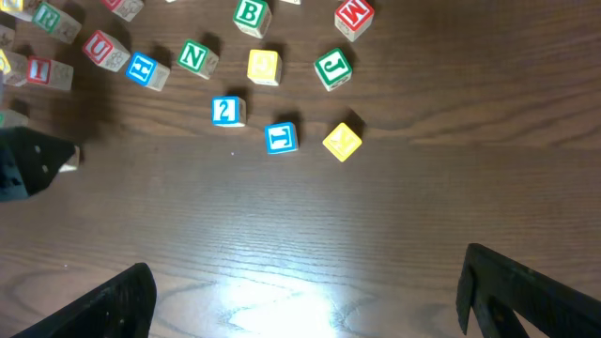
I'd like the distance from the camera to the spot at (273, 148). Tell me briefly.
The estimated depth of the spot at (273, 148) from the camera is 327 millimeters.

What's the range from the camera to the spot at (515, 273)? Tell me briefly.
The spot at (515, 273) has a depth from the camera of 72 millimeters.

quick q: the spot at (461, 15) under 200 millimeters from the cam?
no

